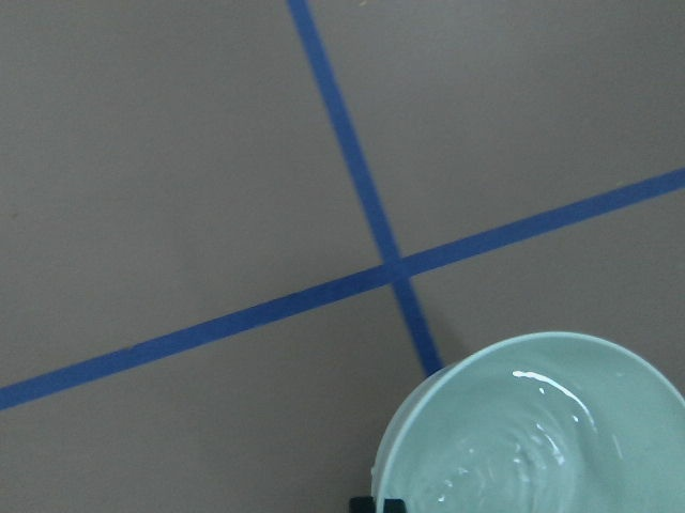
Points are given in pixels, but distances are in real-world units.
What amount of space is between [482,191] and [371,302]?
0.259ft

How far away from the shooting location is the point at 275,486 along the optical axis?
236 mm

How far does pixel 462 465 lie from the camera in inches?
8.42

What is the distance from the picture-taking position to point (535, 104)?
10.00 inches

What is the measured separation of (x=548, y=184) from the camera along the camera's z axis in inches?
9.90

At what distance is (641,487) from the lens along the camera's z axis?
7.83 inches

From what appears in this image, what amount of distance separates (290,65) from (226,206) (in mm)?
78

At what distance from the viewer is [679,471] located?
0.191 meters

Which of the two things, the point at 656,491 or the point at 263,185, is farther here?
the point at 263,185

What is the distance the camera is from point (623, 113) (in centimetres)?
25.6

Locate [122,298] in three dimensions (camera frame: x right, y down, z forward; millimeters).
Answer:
(-106, 19, 239)

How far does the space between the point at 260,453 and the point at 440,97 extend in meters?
0.197

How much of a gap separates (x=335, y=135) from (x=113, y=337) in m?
0.146

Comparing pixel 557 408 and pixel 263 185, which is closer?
pixel 557 408

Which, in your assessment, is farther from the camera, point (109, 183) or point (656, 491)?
point (109, 183)

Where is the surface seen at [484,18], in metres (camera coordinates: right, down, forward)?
(0.073, -0.124, 0.256)

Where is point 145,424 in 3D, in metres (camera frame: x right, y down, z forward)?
(-0.094, 0.079, 0.236)

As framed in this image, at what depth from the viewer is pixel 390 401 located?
0.790 ft

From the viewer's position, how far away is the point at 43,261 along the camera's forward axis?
23.8 cm

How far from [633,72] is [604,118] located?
30 mm

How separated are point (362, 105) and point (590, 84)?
119 millimetres
